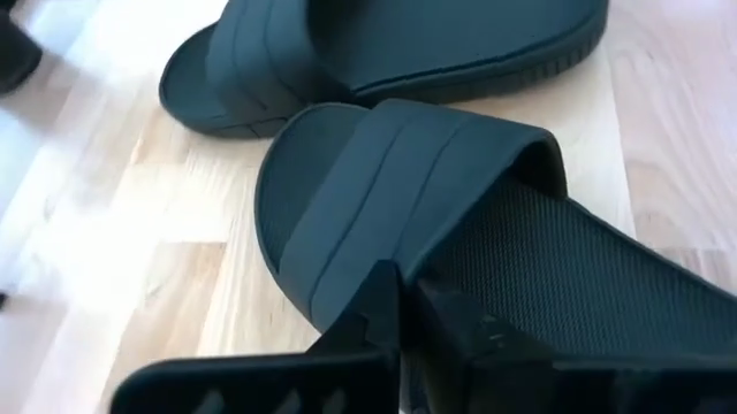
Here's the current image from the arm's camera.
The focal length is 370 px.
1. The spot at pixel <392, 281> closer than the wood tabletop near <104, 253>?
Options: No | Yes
Yes
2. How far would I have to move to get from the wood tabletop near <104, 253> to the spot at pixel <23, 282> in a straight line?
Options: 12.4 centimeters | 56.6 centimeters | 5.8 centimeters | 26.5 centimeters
5.8 centimeters
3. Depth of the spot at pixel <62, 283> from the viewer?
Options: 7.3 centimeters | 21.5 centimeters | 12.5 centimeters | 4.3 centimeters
21.5 centimeters
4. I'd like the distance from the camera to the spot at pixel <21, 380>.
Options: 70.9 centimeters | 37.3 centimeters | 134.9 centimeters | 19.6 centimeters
19.6 centimeters
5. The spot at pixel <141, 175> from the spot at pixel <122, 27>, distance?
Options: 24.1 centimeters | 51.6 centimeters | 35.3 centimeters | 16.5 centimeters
16.5 centimeters
